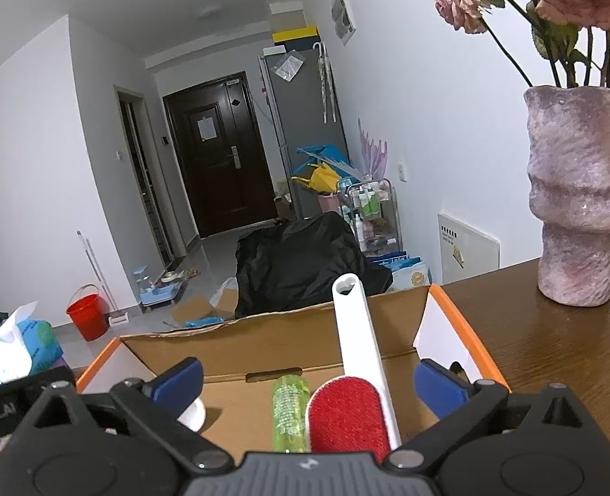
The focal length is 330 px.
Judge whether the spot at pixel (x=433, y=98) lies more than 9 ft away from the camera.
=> no
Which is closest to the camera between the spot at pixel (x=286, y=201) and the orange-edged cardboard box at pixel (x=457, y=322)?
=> orange-edged cardboard box at pixel (x=457, y=322)
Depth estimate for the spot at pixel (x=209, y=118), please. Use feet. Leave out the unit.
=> 13.5
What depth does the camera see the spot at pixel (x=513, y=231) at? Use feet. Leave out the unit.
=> 2.6
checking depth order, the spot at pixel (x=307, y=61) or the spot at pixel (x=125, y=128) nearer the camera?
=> spot at pixel (x=307, y=61)
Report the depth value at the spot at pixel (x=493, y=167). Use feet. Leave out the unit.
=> 2.7
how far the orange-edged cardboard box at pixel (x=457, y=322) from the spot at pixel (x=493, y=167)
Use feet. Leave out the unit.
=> 2.7
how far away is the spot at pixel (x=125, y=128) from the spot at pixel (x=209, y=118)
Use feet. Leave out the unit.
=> 4.7
